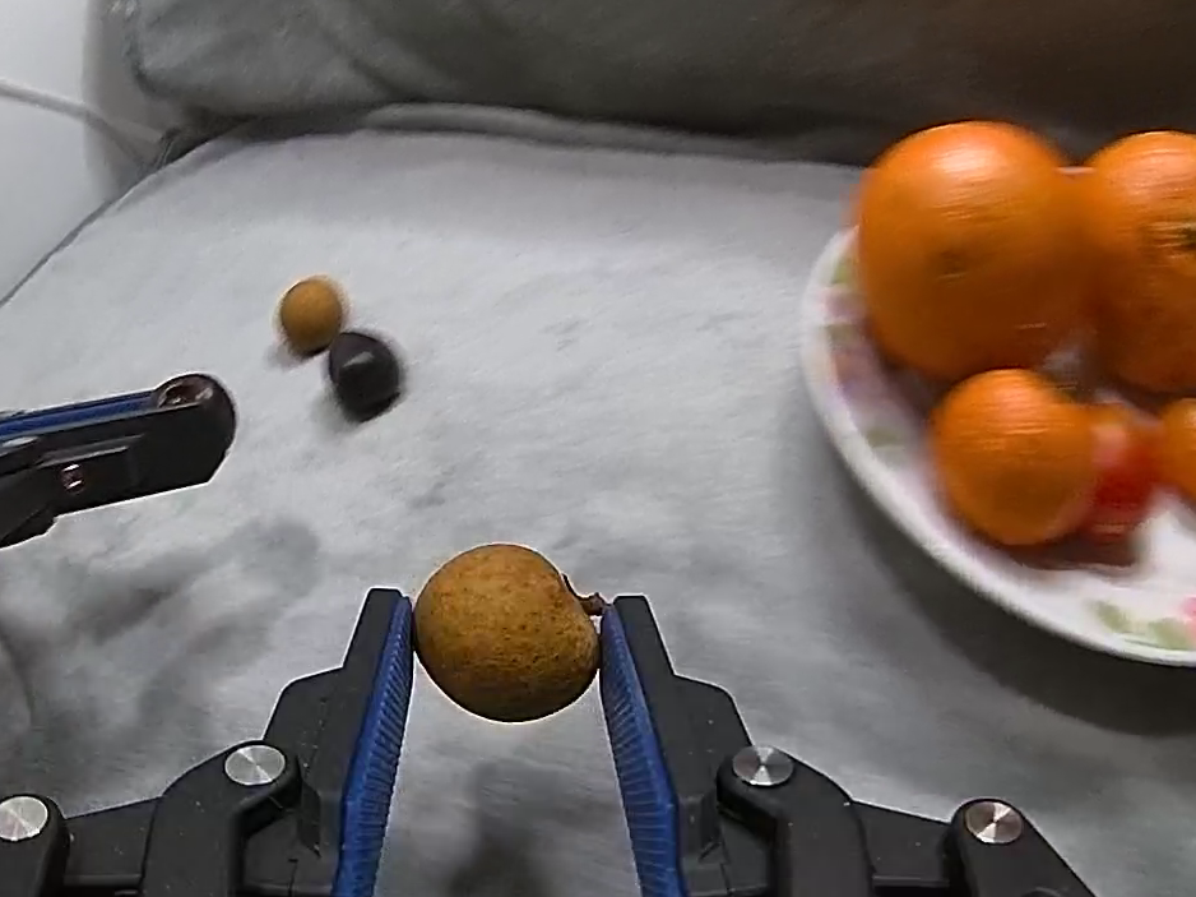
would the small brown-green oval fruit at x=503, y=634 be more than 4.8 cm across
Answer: no
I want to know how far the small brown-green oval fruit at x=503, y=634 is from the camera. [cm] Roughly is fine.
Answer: That's 11 cm.
